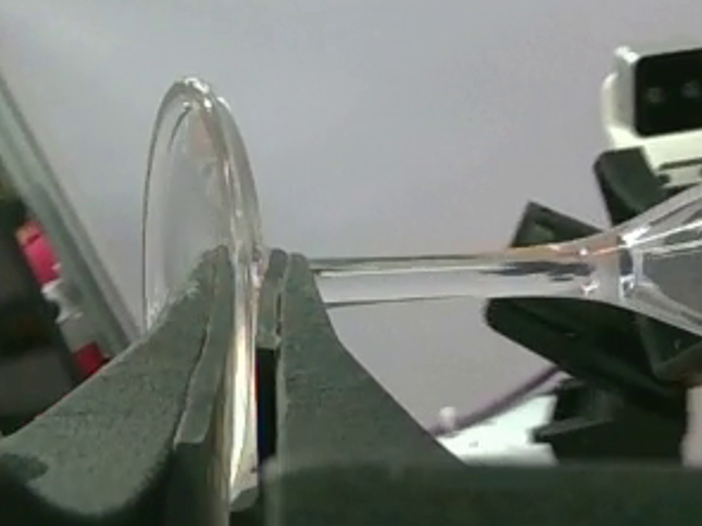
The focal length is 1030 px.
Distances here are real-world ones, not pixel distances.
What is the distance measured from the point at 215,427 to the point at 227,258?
0.173 feet

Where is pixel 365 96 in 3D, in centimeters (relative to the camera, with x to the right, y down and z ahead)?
(1.2, -14.6, 88.4)

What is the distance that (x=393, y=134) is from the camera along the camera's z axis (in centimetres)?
88.9

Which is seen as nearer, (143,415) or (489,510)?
(489,510)

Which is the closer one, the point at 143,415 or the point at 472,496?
the point at 472,496

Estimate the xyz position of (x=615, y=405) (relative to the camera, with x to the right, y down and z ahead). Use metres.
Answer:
(0.133, 0.071, 0.540)

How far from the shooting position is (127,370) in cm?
9.8

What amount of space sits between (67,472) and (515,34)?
0.815 m

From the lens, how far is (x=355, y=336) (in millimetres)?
957

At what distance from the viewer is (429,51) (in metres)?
0.863

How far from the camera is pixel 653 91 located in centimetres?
48.8

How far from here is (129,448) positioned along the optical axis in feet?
0.258

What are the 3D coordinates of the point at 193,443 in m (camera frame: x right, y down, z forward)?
(-0.012, 0.014, 0.081)

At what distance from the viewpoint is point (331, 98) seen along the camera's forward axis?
0.889 metres

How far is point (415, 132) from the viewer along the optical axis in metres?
0.885

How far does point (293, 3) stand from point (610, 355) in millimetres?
466

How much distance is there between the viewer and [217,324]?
11.1cm

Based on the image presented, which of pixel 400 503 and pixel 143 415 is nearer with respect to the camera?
pixel 400 503

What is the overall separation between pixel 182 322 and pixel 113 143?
861 millimetres

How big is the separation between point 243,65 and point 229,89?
2.6 cm
